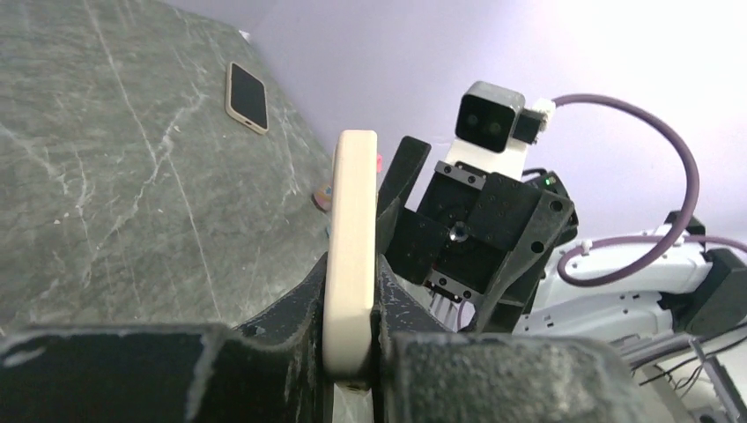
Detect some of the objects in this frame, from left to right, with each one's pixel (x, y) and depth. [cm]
smartphone: [246, 95]; 64.4 cm
small colorful object: [321, 198]; 63.5 cm

